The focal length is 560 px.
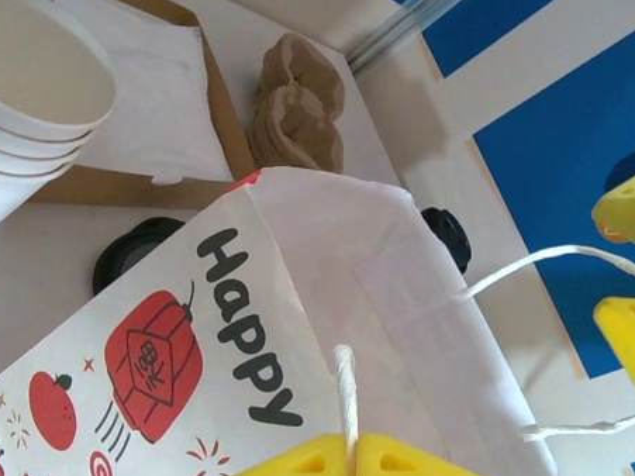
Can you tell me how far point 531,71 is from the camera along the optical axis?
83.9 centimetres

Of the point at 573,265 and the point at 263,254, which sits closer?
the point at 263,254

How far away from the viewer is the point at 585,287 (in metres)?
0.781

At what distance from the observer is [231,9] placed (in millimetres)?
771

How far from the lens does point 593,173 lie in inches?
30.75

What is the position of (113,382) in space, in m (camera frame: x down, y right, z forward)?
(0.054, -0.076, 0.208)

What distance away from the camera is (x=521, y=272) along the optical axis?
837mm

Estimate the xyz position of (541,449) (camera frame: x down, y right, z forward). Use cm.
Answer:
(9.4, 10.0, 23.7)

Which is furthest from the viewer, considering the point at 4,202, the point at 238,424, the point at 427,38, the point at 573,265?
the point at 427,38

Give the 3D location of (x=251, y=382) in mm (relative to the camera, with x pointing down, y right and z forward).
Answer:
(44, -20, 167)

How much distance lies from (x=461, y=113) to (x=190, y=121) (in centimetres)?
51.7

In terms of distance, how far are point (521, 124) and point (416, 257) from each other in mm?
673

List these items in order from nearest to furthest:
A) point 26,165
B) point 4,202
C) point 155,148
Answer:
point 26,165 < point 4,202 < point 155,148

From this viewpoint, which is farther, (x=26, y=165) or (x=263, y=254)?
(x=26, y=165)

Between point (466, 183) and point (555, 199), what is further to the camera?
point (466, 183)

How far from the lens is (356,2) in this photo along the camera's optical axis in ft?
2.913

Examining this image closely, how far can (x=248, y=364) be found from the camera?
168 millimetres

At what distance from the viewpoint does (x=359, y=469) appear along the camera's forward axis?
0.251 feet

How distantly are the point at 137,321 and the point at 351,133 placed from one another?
698 mm

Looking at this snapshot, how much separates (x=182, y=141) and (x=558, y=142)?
0.564 m

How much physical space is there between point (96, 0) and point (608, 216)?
478 mm

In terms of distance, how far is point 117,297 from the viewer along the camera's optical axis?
20.7 cm

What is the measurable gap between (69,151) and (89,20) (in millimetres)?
266
